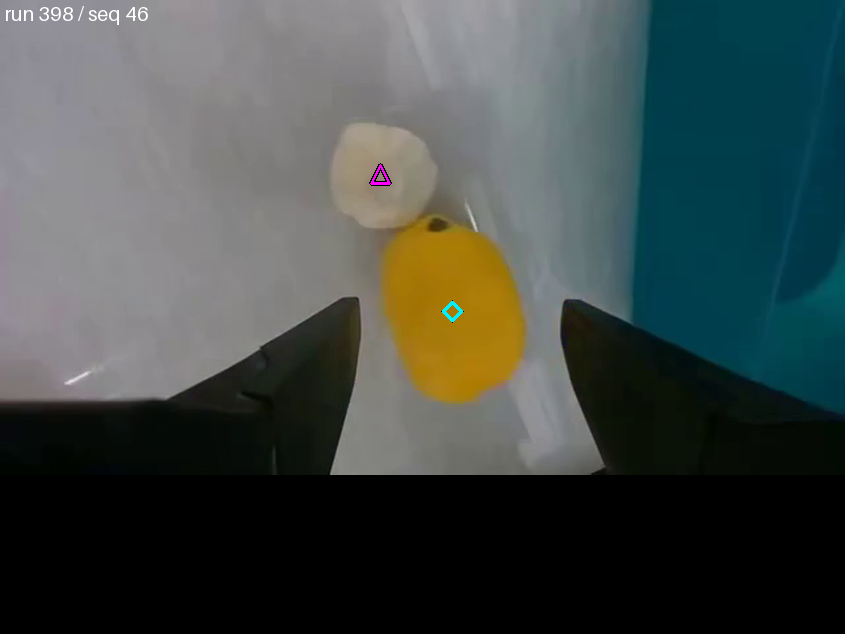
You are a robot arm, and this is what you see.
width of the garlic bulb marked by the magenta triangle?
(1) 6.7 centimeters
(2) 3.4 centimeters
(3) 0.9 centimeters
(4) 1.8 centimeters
2
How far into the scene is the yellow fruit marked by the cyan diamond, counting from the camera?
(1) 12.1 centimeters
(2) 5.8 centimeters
1
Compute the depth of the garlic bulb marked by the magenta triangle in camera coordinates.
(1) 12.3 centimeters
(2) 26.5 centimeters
1
